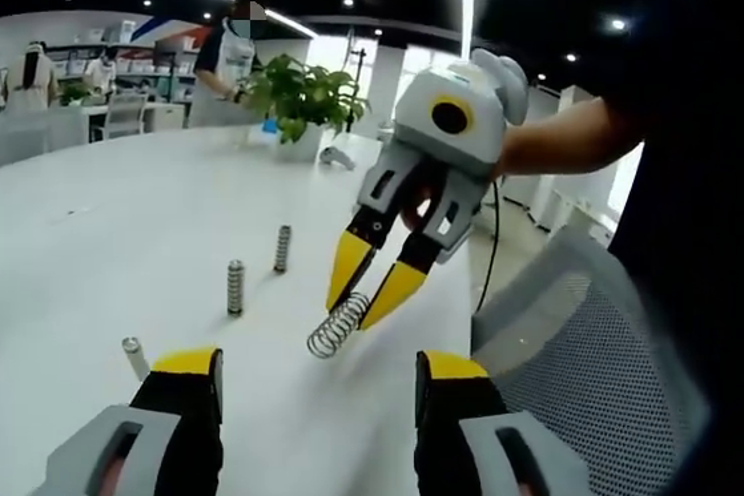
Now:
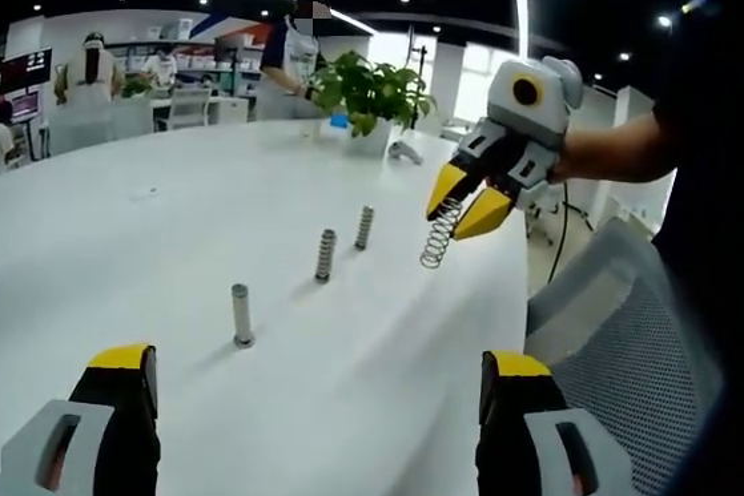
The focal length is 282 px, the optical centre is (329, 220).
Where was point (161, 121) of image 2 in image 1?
[97, 129]
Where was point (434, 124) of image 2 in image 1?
[371, 126]
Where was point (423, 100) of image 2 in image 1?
[357, 103]
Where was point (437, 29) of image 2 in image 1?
[378, 32]
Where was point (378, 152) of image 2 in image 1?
[309, 158]
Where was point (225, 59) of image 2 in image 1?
[164, 63]
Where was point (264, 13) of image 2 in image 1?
[206, 16]
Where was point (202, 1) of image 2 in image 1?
[146, 3]
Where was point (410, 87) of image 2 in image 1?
[343, 90]
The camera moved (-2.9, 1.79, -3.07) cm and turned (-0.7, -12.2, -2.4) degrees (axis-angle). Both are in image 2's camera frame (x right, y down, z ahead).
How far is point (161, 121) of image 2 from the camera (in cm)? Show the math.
In image 1: (97, 129)
Lens distortion: too large to triangulate
Depth ~ 241.0 cm
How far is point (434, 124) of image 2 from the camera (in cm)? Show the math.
In image 1: (371, 126)
Lens distortion: too large to triangulate
Depth ~ 421.8 cm
